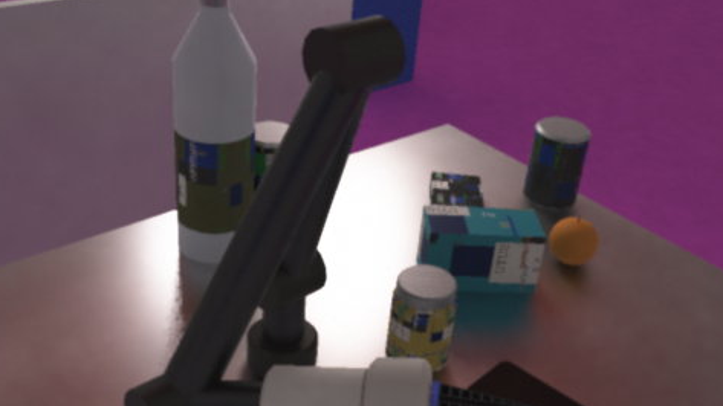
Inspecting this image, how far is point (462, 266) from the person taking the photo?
0.989m

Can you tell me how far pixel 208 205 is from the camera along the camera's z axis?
0.978 metres

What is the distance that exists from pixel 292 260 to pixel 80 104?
2.013ft

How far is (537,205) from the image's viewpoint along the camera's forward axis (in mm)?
1188

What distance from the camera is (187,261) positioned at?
3.335 feet

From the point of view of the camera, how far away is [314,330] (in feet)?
2.861

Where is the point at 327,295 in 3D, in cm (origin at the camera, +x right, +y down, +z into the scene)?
(-3.7, 10.4, 98.2)

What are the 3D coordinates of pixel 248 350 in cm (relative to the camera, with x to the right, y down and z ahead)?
(-11.0, 14.4, 85.8)

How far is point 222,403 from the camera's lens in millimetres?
641

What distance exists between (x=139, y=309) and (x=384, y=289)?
268 millimetres

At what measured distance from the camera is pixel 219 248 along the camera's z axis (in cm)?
100.9

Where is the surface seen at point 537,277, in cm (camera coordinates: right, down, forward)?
(20.3, 8.6, 100.3)

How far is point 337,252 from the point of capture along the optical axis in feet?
3.468

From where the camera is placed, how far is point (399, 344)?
861 millimetres

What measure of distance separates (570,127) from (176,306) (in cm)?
56.6
